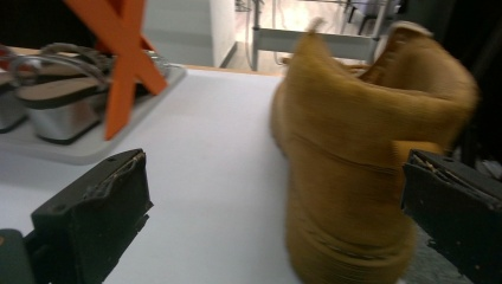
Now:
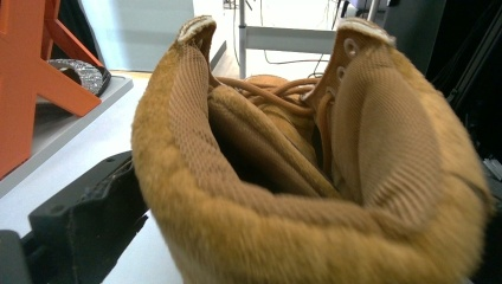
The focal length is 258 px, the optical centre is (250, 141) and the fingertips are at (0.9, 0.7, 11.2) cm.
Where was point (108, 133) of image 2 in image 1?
[177, 108]
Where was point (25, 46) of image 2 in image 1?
[134, 38]
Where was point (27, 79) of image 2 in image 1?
[133, 63]
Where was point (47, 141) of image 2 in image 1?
[135, 113]
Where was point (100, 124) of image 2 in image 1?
[170, 102]
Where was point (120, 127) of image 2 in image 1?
[186, 104]
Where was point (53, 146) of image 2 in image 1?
[139, 117]
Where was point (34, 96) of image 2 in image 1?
[135, 76]
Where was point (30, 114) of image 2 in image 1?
[131, 90]
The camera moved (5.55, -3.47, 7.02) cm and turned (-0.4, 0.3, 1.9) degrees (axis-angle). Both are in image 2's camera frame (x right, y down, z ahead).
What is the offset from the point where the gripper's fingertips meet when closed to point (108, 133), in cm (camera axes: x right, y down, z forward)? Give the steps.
In image 1: (177, 108)
Lens distortion: small
Without the rotation = (177, 108) rotated by (0.4, -0.3, -1.9) degrees = (174, 109)
Disparity in x = 174 - 108 = 66 px
Pixels from centre = 174 - 250 = -76 px
Depth = (focal length × move right - pixels from centre × move ahead) / disparity = (258 × 5.55 - (-76) × 7.02) / 66 = (1431.9 - (-533.52)) / 66 = 1965.42 / 66 = 29.8 cm
Right of the camera ≈ -16.6 cm
Down from the camera ≈ -1.0 cm
From the fingertips = (right, down, depth) - fingertips = (-16.6, -1.0, 29.8) - (0.9, 0.7, 11.2) = (-17.5, -1.7, 18.6) cm
Between the fingers? no
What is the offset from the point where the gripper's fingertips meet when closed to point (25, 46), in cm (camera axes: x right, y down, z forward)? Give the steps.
In image 1: (134, 38)
Lens distortion: small
Without the rotation = (134, 38) rotated by (0.4, -0.3, -1.9) degrees = (129, 40)
Disparity in x = 129 - 25 = 104 px
Pixels from centre = 129 - 250 = -121 px
Depth = (focal length × move right - pixels from centre × move ahead) / disparity = (258 × 5.55 - (-121) × 7.02) / 104 = (1431.9 - (-849.42)) / 104 = 2281.32 / 104 = 21.9 cm
Right of the camera ≈ -19.3 cm
Down from the camera ≈ -8.1 cm
From the fingertips = (right, down, depth) - fingertips = (-19.3, -8.1, 21.9) - (0.9, 0.7, 11.2) = (-20.2, -8.8, 10.7) cm
Between the fingers? no
